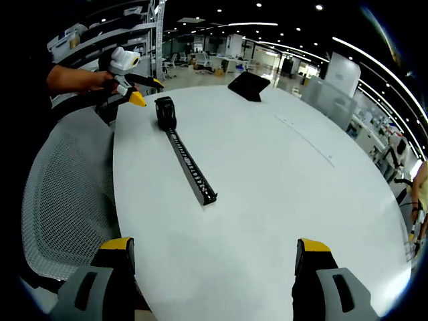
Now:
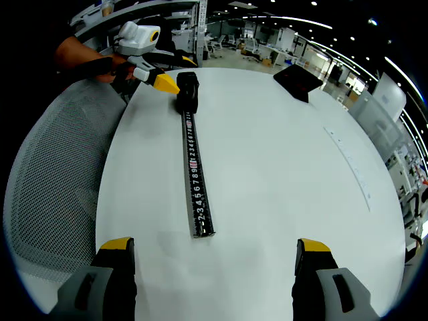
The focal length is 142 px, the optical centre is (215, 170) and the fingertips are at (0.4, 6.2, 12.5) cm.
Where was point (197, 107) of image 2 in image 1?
[176, 124]
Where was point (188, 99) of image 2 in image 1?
[169, 119]
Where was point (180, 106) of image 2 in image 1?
[162, 125]
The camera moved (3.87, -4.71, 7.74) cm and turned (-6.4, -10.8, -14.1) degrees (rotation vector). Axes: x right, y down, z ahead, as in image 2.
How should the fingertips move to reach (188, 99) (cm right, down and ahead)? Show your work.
In image 1: (169, 119)
Lens distortion: small
Without the rotation = (169, 119) rotated by (6.4, 10.8, 14.1) degrees = (211, 96)
Disparity in x = 211 − 188 = 23 px
Pixels from centre = 211 − 215 = -4 px
Depth = (focal length × move right − pixels from centre × move ahead) ÷ disparity = (142 × 3.87 − (-4) × 7.74) ÷ 23 = (549.54 − (-30.96)) ÷ 23 = 580.5 ÷ 23 = 25.2 cm
Right of the camera ≈ -5.2 cm
Down from the camera ≈ -14.0 cm
Offset = (right, down, depth) − fingertips = (-5.2, -14.0, 25.2) − (0.4, 6.2, 12.5) = (-5.6, -20.2, 12.7) cm
Would closing now pinch that exact spot? no
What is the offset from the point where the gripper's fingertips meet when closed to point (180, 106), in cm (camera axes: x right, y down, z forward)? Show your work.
In image 1: (162, 125)
Lens distortion: small
Without the rotation = (162, 125) rotated by (6.4, 10.8, 14.1) degrees = (203, 101)
Disparity in x = 203 − 180 = 23 px
Pixels from centre = 203 − 215 = -12 px
Depth = (focal length × move right − pixels from centre × move ahead) ÷ disparity = (142 × 3.87 − (-12) × 7.74) ÷ 23 = (549.54 − (-92.88)) ÷ 23 = 642.42 ÷ 23 = 27.9 cm
Right of the camera ≈ -7.6 cm
Down from the camera ≈ -13.9 cm
Offset = (right, down, depth) − fingertips = (-7.6, -13.9, 27.9) − (0.4, 6.2, 12.5) = (-8.0, -20.1, 15.4) cm
Would closing now pinch that exact spot? no
